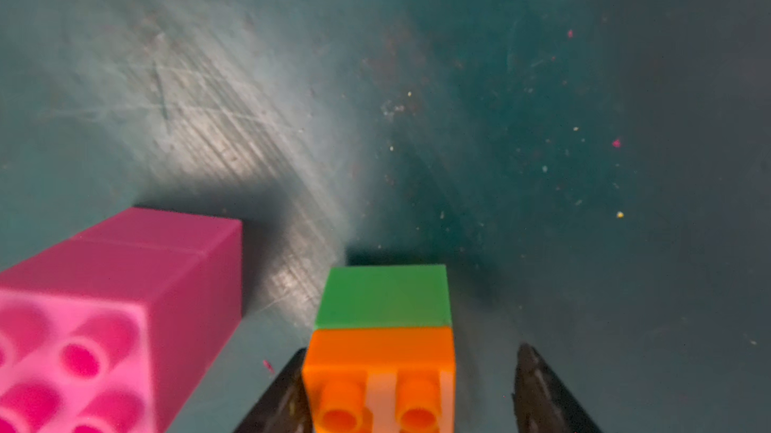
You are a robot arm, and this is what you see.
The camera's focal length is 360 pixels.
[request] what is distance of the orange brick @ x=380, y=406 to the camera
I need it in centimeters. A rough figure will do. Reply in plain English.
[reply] The range from the camera to the orange brick @ x=380, y=406 is 8cm.
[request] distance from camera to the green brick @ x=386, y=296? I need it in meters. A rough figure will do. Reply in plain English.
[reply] From the lens, the green brick @ x=386, y=296 is about 0.09m away.
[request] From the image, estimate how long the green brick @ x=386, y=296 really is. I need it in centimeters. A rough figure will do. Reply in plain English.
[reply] Along its longest axis, the green brick @ x=386, y=296 measures 3cm.
